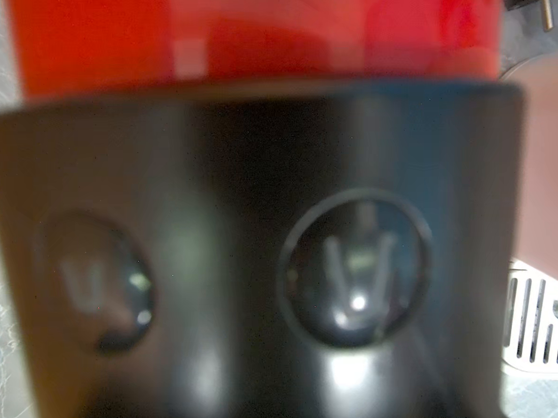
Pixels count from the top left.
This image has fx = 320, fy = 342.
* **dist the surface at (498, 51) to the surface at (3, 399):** 47 centimeters
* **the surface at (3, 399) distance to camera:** 29 centimeters
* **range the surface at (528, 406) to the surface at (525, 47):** 26 centimeters
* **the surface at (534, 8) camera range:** 19 centimeters
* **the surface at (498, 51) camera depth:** 20 centimeters
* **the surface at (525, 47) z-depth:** 20 centimeters
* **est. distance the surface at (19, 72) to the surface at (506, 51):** 34 centimeters
